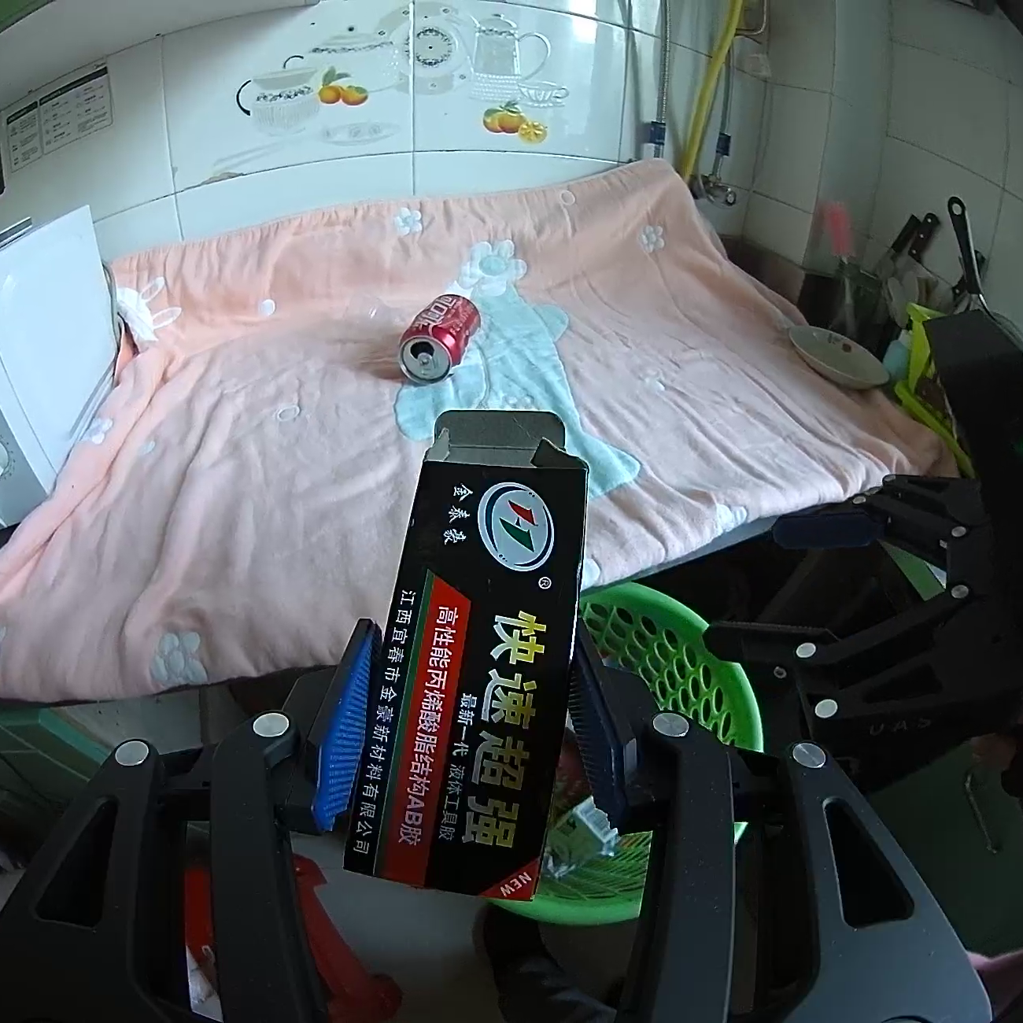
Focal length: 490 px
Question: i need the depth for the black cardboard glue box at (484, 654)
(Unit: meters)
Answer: About 0.102 m

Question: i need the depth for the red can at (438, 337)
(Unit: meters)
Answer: About 0.438 m

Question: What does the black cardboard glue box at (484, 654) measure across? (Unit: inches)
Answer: About 1.6 in

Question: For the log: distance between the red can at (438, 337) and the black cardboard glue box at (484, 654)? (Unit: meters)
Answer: About 0.389 m

